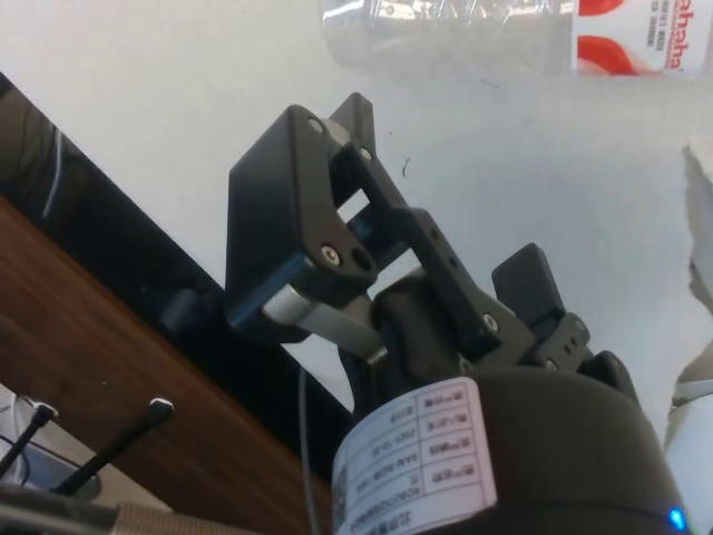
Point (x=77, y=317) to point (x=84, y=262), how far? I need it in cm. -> 9.5cm.
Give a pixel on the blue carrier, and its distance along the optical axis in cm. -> I can't find the blue carrier in this picture.
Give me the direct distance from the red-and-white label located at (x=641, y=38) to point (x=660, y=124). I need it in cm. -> 10.2cm.
